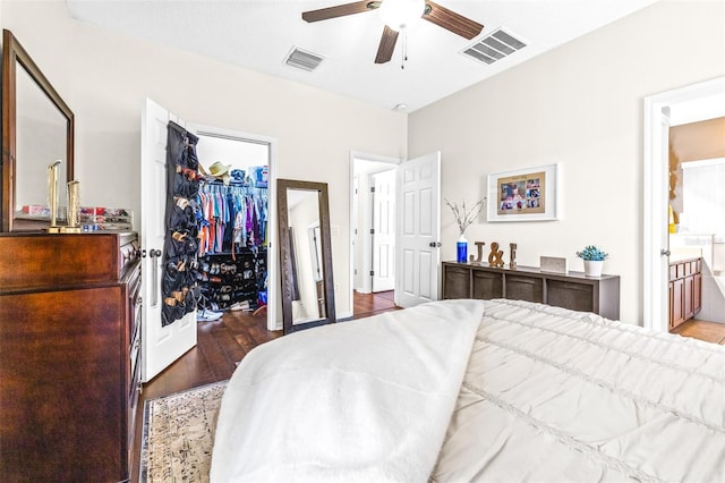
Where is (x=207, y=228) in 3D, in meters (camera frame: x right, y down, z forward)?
(-2.00, -0.17, 4.19)

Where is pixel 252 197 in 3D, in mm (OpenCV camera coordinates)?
(-1570, -620, 4594)

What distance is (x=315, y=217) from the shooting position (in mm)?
3852

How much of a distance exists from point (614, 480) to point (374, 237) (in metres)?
5.22

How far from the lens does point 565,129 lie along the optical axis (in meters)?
2.94

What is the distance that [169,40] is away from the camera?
288 cm

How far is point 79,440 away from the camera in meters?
1.31

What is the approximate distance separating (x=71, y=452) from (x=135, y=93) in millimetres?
2786

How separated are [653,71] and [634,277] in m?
1.57

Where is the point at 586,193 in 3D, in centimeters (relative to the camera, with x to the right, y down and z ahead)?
(195, -42, 282)

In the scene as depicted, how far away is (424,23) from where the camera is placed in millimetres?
2576

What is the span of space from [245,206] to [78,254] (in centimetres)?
327

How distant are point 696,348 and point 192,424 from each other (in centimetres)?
234

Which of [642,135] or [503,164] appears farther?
[503,164]

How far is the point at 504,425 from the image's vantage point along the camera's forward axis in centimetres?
70

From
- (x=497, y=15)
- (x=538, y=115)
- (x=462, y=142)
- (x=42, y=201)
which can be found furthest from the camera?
(x=462, y=142)

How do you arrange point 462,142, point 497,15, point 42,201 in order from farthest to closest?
point 462,142, point 497,15, point 42,201

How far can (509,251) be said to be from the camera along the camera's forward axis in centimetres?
341

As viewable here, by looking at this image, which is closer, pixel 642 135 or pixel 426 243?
pixel 642 135

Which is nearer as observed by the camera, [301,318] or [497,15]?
[497,15]

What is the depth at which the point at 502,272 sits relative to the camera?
310 cm

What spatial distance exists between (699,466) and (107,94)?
12.7 feet

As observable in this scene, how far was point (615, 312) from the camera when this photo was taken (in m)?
2.60
